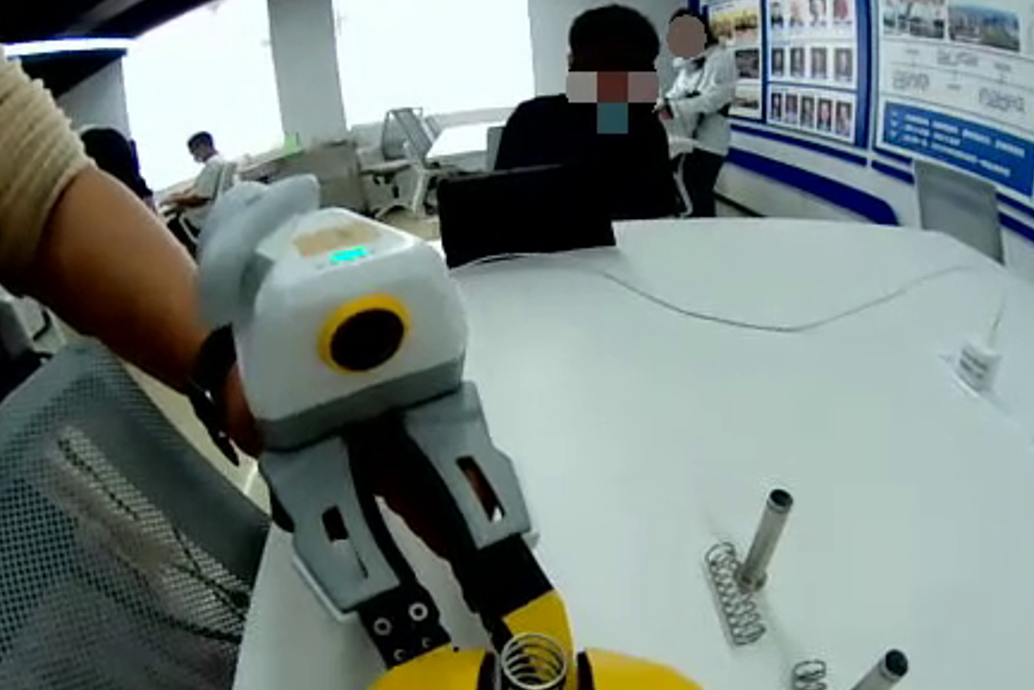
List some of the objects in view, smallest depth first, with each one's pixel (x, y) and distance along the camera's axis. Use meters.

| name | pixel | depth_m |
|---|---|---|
| metal rod | [777, 507] | 0.189 |
| black laptop | [548, 208] | 0.586 |
| gray mesh chair | [383, 170] | 3.907 |

